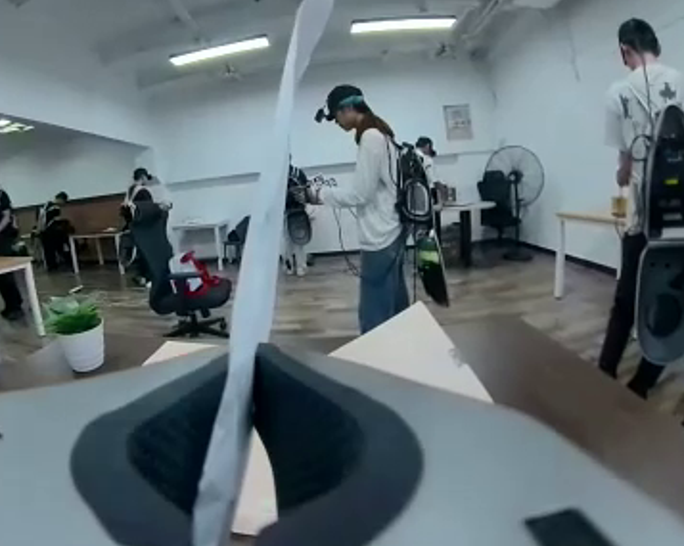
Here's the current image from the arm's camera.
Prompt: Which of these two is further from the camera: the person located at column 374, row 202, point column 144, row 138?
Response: point column 144, row 138

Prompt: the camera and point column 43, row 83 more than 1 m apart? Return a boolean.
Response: true

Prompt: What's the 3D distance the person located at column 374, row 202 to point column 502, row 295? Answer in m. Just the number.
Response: 2.13

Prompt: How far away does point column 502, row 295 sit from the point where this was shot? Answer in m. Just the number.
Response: 2.92

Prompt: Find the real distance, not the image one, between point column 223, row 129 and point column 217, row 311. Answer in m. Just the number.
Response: 3.12

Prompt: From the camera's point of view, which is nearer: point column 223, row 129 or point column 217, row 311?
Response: point column 217, row 311

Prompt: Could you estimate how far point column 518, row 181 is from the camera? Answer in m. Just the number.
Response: 3.82

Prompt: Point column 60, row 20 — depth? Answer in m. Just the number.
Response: 1.44

